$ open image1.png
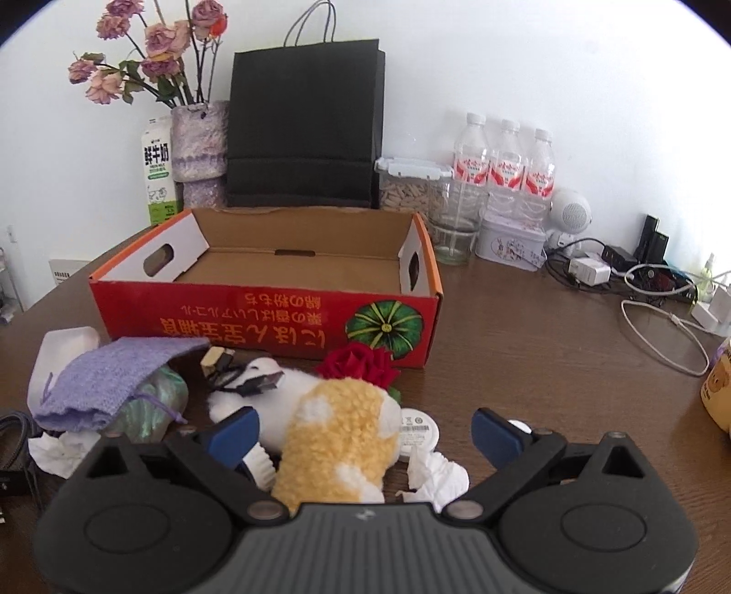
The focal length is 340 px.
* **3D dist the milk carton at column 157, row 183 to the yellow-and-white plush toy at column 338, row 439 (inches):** 27
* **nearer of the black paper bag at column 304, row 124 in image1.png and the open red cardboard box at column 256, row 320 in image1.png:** open red cardboard box
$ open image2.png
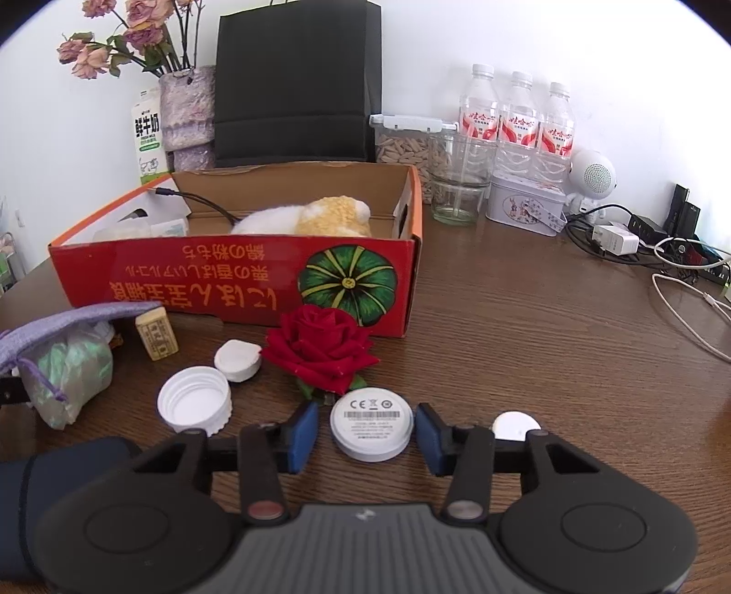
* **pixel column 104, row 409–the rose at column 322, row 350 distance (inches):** 6
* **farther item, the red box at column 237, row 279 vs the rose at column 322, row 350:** red box
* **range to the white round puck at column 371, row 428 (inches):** 6
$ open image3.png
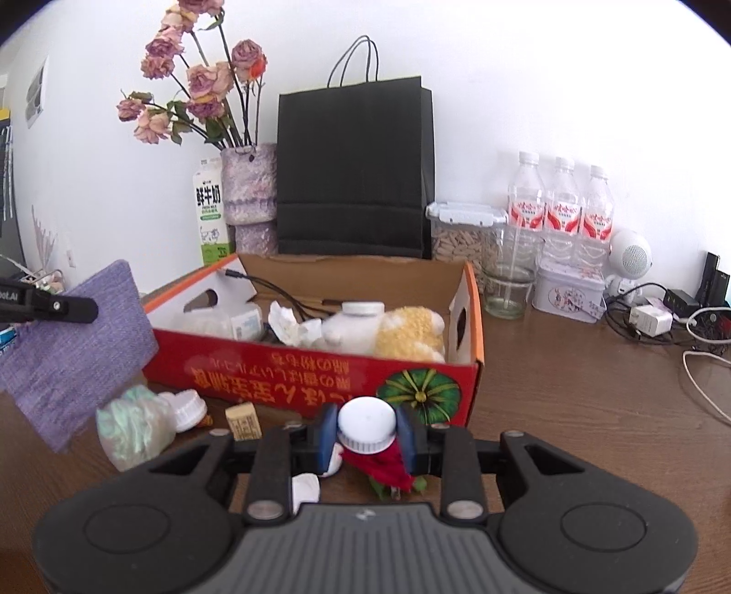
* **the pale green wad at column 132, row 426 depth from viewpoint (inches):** 8
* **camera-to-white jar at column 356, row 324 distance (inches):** 12
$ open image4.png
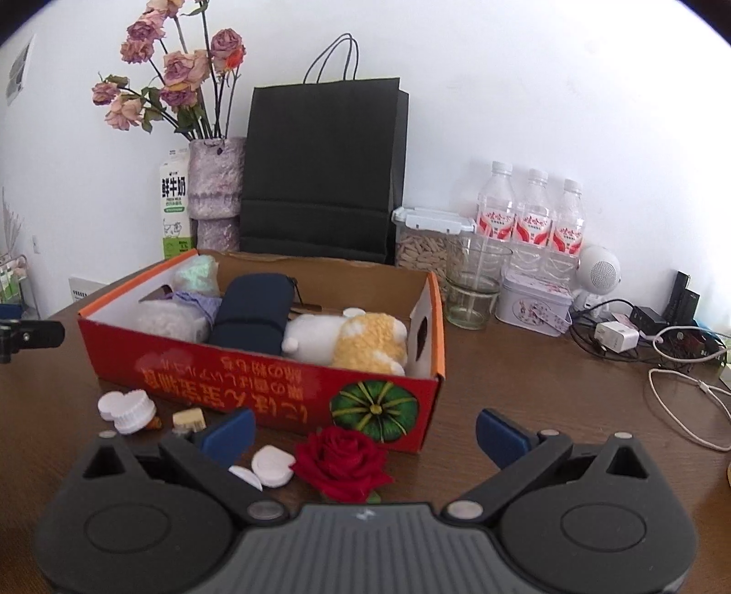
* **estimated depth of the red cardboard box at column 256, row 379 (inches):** 9
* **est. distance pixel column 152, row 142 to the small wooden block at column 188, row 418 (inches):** 32
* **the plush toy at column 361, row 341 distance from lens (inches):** 11
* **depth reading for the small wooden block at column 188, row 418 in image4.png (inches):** 8
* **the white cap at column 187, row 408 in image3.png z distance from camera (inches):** 10
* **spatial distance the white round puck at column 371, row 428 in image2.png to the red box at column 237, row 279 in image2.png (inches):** 5
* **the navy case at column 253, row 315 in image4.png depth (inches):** 11
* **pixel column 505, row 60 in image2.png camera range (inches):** 15
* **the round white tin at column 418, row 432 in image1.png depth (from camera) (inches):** 9
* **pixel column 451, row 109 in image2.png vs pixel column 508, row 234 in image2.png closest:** pixel column 508, row 234 in image2.png
